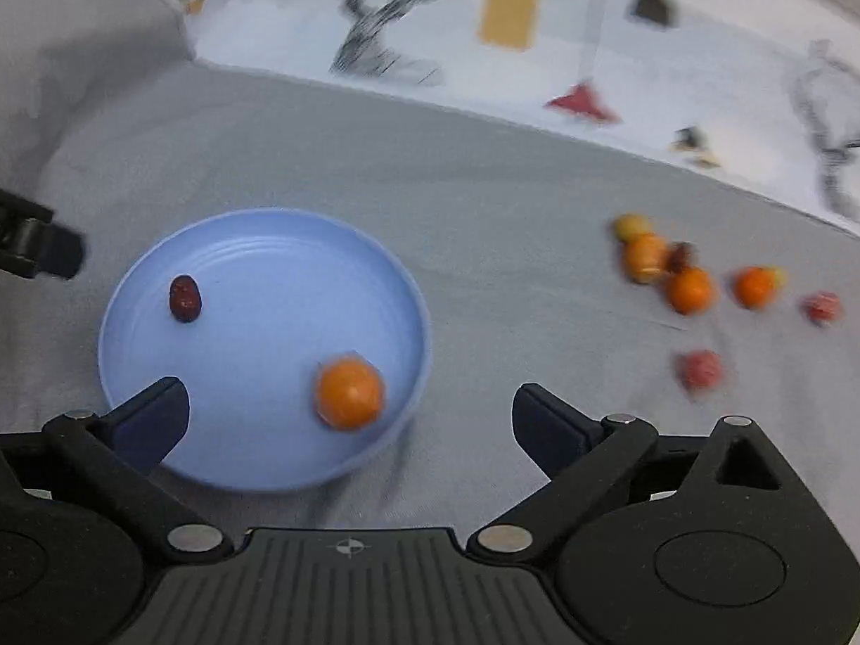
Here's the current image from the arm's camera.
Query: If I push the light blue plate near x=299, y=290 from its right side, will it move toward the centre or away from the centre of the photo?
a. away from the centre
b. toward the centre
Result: a
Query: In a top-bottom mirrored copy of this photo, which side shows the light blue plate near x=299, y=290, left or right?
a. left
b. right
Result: a
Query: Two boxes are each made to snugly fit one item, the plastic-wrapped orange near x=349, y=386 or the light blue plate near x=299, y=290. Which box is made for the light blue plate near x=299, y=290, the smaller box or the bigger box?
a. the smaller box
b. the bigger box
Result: b
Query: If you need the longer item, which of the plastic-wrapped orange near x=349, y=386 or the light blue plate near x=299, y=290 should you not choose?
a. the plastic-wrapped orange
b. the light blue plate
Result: a
